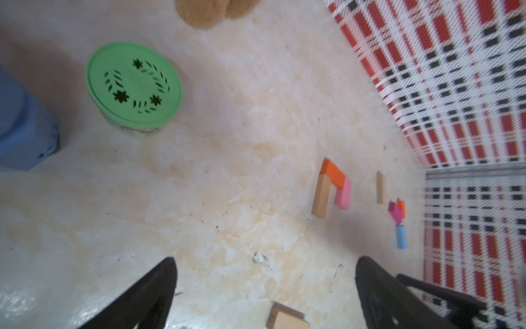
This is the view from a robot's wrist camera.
The straight-line distance between the gripper tips and the orange block at (329, 169) is 29.8 centimetres.
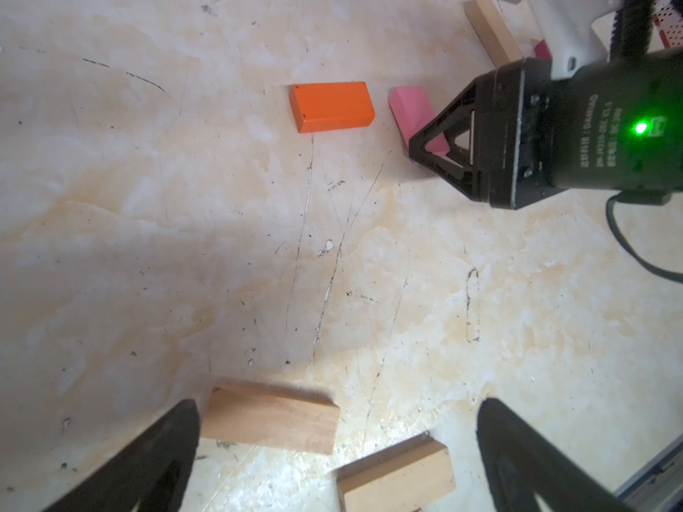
The straight-line distance between the gripper tips and the pink block at (411, 107) is 22.3 centimetres.
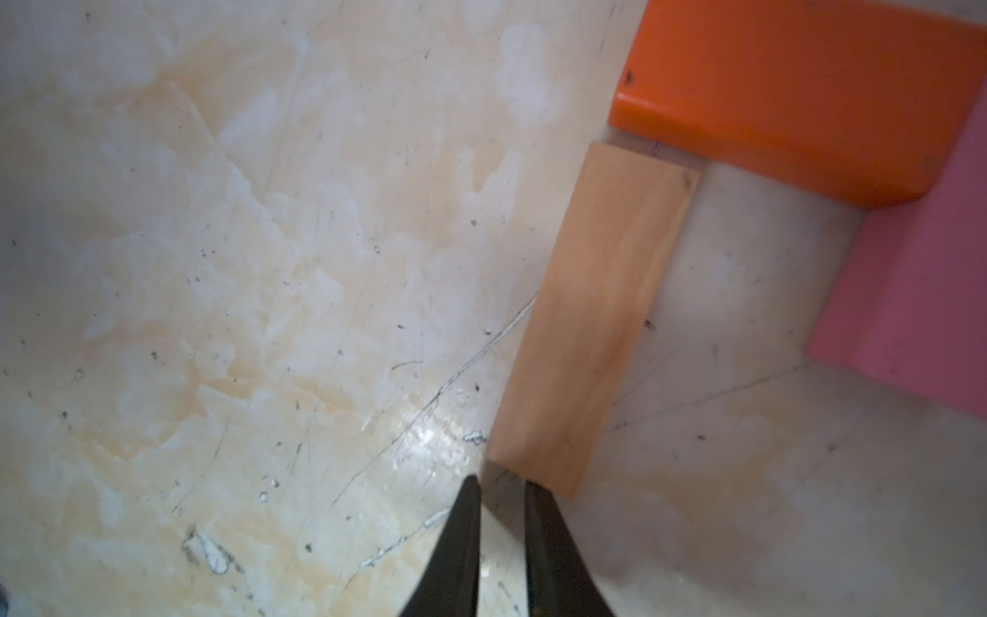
The straight-line distance between the gripper tips and the orange block at (820, 93) is 11.2 centimetres.
